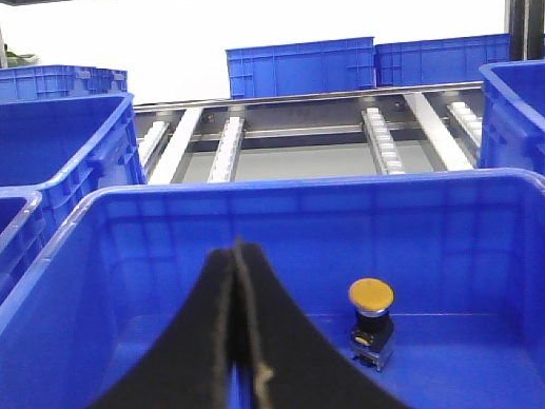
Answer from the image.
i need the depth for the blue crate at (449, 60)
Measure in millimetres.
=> 1855 mm
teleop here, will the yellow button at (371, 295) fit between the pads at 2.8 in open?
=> yes
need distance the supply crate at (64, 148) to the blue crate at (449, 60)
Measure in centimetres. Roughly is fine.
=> 147 cm
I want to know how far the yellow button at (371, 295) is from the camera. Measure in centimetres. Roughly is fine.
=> 47 cm
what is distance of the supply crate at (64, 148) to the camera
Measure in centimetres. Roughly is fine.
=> 89 cm
